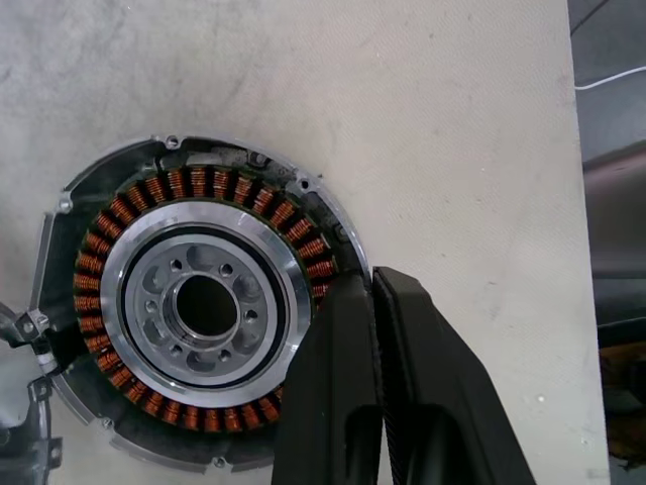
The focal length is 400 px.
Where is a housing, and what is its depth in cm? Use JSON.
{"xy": [192, 303], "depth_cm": 11.6}
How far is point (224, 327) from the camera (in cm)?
11.6
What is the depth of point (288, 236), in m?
0.105
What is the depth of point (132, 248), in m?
0.108
